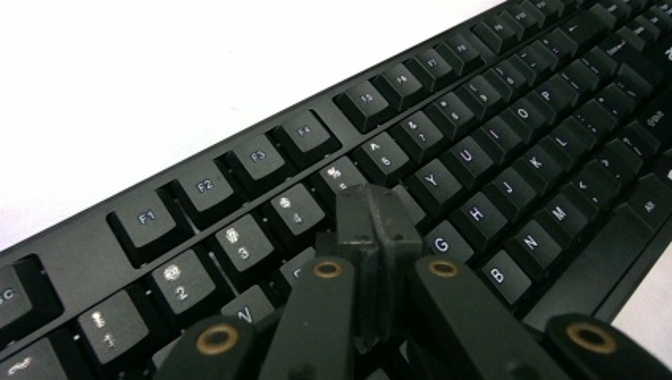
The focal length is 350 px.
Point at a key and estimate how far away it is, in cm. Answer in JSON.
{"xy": [149, 225], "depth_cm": 9.8}
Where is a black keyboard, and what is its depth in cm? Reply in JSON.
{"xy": [504, 122], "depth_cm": 13.9}
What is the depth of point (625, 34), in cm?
18.2
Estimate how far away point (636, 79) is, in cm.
16.7
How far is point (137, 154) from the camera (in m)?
0.131
